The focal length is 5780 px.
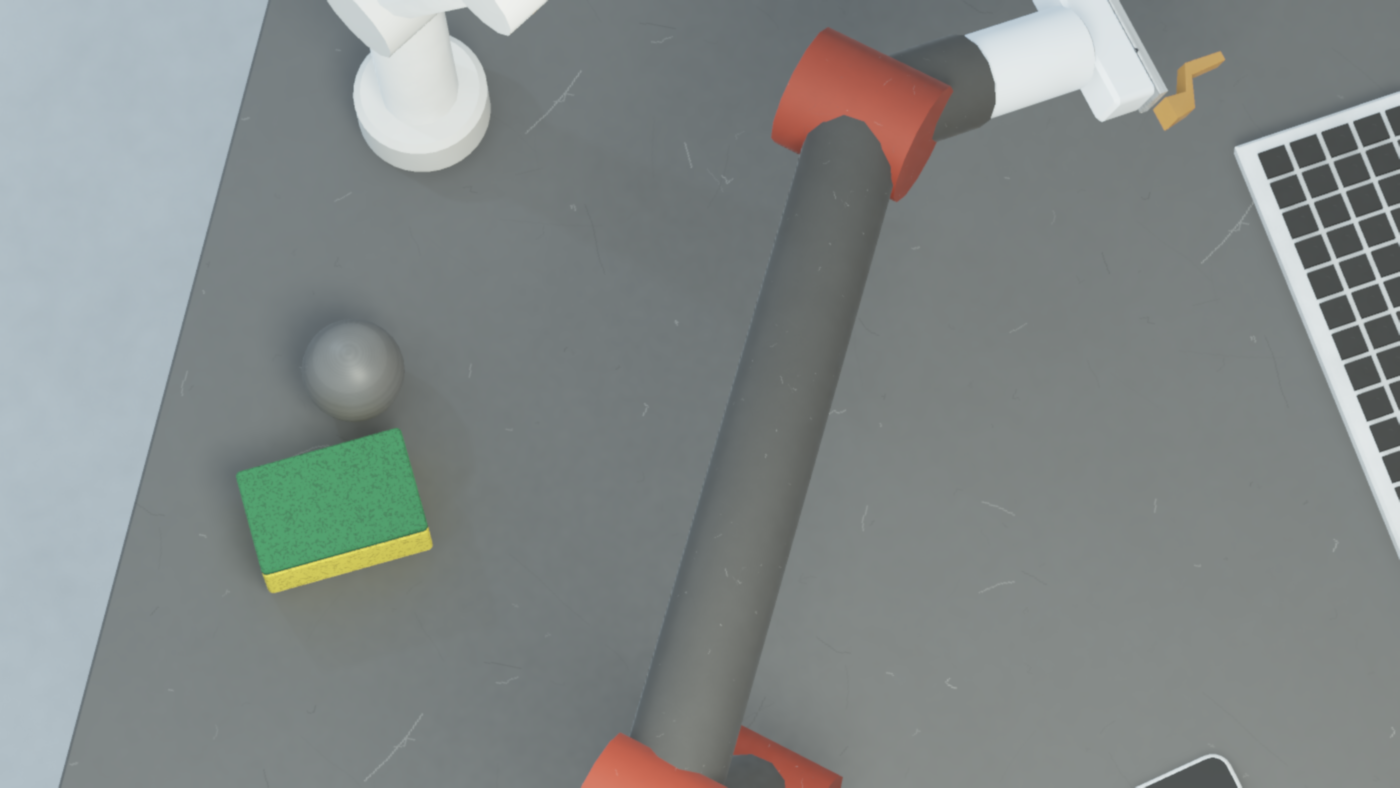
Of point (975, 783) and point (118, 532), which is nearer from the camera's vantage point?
point (975, 783)

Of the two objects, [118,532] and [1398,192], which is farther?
[118,532]

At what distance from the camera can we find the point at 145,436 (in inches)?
163.52

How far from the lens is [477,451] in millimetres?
3200

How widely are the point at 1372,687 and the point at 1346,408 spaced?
15.7 cm

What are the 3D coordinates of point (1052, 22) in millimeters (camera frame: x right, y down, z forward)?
(189, -199, 3093)

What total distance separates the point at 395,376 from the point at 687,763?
449mm

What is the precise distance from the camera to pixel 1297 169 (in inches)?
126.89

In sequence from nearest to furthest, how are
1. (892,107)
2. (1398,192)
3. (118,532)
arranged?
(892,107)
(1398,192)
(118,532)

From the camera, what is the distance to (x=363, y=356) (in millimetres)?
3162

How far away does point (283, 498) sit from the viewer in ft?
10.35

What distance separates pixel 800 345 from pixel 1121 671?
1.075ft

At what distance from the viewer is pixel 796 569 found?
3.17m

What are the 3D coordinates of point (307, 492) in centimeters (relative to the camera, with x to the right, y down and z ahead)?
(-21.4, 5.4, 315.5)

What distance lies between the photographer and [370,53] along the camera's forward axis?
3.25 meters

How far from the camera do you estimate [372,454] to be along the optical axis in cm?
316.1

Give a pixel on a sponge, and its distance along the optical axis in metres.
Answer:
(334, 510), 3.151 metres

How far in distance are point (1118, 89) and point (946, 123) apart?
11.2cm
